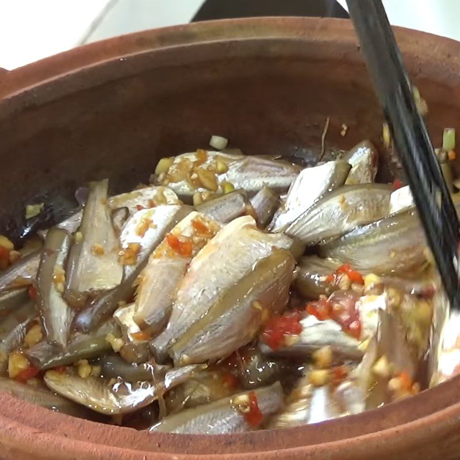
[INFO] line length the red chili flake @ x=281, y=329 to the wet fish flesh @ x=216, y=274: 32 millimeters
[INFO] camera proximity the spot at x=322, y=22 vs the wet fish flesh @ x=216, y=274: The wet fish flesh @ x=216, y=274
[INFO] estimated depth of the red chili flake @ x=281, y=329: 363 millimeters
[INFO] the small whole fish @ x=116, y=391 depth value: 365 millimeters
